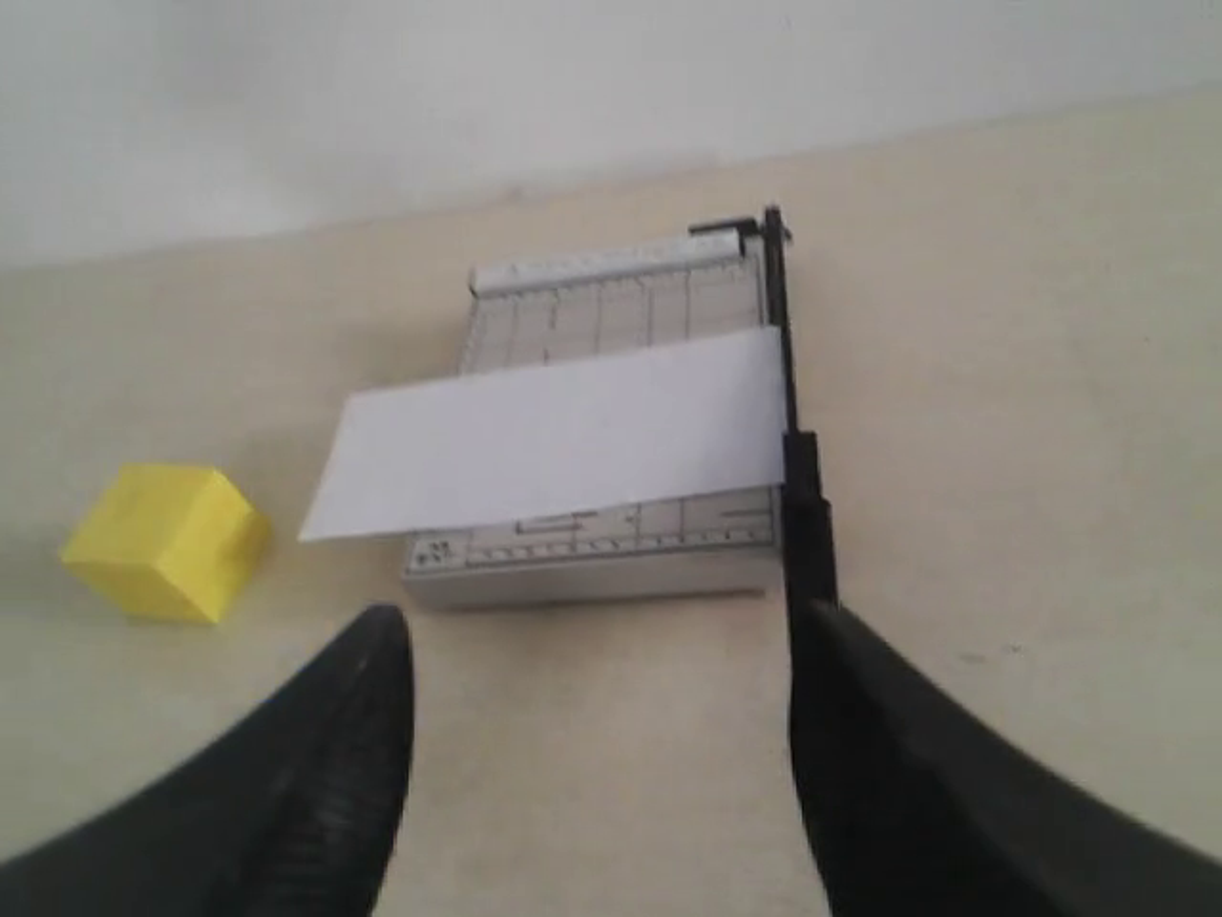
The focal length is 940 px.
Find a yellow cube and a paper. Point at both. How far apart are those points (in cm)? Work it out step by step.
Yellow cube: pixel (172, 539), depth ~ 45.9 cm
Paper: pixel (684, 419), depth ~ 46.4 cm
Offset across the image ~ 25.5 cm
Depth offset = 46.4 - 45.9 = 0.5 cm
Total distance = sqrt(offset across the image**2 + depth offset**2) = sqrt(25.5**2 + 0.5**2) = 25.5 cm
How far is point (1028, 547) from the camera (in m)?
0.416
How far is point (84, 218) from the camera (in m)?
0.769
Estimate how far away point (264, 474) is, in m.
0.570
